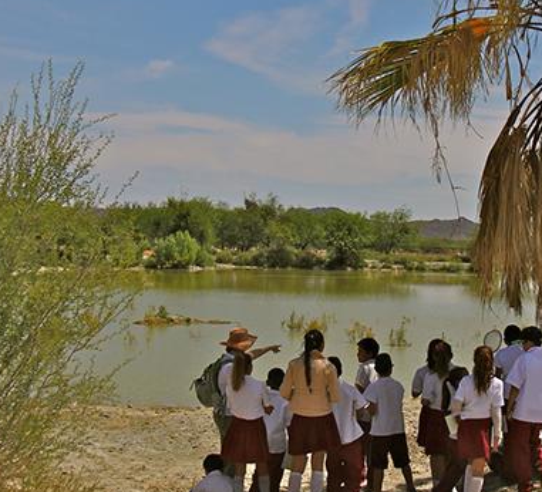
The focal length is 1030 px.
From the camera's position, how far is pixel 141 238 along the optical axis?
25.4 ft

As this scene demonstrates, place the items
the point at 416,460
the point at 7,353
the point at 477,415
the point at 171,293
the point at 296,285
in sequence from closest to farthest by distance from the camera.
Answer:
the point at 7,353
the point at 477,415
the point at 416,460
the point at 171,293
the point at 296,285

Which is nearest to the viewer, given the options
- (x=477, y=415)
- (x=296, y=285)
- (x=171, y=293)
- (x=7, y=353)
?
(x=7, y=353)

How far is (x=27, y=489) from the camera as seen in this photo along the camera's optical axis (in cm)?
637

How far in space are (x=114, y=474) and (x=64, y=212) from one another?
4527 mm

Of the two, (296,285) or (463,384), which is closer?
(463,384)

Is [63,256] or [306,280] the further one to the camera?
[306,280]

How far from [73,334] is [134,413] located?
27.2 ft

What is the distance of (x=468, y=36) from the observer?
349 inches

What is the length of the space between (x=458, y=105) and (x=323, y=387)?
9.32ft

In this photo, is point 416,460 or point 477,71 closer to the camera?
point 477,71

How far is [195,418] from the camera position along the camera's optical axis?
14.0 meters

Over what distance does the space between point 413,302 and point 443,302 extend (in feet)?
4.58

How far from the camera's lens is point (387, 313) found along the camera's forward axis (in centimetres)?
3526

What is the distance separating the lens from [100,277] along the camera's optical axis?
22.6ft

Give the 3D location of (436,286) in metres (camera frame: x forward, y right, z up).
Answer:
(54.13, 8.72, -2.15)

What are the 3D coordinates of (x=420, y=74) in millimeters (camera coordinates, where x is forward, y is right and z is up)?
(9118, 1337, 1536)

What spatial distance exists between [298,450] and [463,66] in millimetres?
3576

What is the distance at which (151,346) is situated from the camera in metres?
24.5

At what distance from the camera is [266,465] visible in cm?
839

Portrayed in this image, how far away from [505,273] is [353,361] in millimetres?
13848

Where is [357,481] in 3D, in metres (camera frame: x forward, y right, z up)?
(8.27, 0.70, -1.88)

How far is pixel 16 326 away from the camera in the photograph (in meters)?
6.63
